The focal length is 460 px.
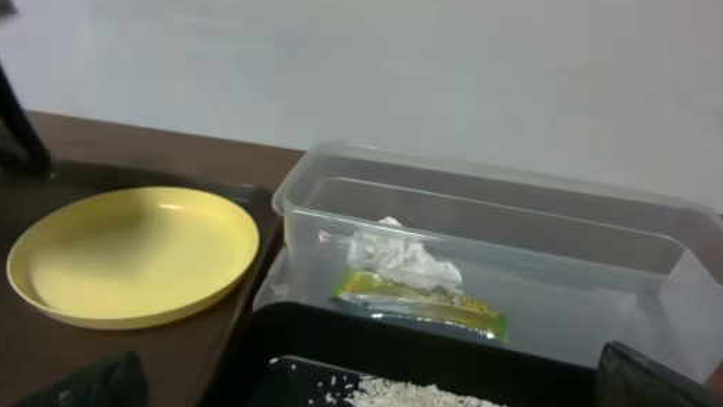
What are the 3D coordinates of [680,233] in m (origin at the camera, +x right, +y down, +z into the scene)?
(0.252, 0.024, 0.357)

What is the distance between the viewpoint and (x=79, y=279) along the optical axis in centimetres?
34.4

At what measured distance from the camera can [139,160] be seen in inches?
21.51

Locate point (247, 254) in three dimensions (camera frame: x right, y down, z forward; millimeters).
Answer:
(-94, 43, 377)

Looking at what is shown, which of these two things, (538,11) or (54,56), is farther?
(54,56)

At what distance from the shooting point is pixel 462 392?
29.1 centimetres

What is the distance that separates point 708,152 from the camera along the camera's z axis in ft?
1.80

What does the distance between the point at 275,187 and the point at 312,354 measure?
10.23 inches

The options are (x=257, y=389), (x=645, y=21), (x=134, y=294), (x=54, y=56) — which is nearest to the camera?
(x=257, y=389)

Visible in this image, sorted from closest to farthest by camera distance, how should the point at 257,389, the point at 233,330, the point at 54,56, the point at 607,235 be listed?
the point at 257,389 < the point at 233,330 < the point at 607,235 < the point at 54,56

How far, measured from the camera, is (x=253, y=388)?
11.10 inches

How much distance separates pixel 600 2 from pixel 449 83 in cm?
17.7

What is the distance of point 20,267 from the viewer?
33.3cm

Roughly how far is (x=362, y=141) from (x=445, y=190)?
247 mm

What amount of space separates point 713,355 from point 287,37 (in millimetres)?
516

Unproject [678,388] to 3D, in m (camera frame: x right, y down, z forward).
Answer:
(0.049, 0.029, 0.069)

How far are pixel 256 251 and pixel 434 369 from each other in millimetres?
173

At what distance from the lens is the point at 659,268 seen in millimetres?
372

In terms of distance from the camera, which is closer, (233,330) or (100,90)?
(233,330)

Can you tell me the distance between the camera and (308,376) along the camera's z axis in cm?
29.4

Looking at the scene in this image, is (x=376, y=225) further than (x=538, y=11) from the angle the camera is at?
No

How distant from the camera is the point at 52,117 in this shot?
25.07 inches

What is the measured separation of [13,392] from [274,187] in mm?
310
